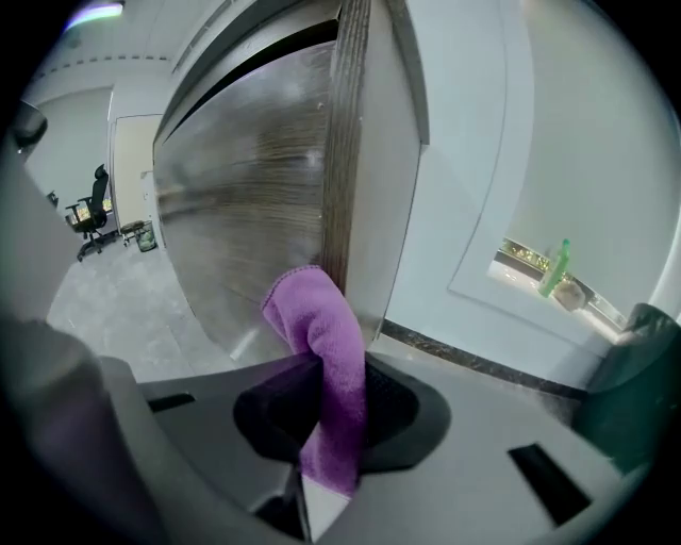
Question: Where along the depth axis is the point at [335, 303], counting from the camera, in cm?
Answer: 10.3cm

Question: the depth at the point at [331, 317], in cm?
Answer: 9.8cm

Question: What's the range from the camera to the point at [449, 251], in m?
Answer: 0.451m

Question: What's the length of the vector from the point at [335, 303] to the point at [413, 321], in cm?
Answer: 60.4cm

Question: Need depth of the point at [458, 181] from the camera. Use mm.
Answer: 367mm

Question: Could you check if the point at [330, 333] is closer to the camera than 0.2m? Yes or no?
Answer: yes

